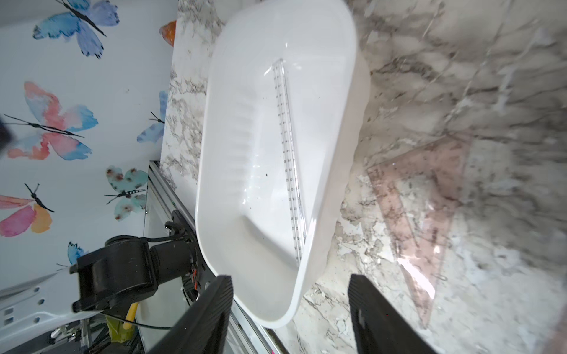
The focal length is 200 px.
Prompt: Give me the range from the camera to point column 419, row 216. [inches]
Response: roughly 5.8 in

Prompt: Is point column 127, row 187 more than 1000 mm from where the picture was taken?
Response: no

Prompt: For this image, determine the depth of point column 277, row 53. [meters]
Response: roughly 0.218 m

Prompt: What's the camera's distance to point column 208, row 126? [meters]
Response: roughly 0.218 m

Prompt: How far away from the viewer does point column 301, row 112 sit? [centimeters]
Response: roughly 21.1 cm

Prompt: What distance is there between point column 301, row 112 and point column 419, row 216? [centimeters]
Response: roughly 13.8 cm

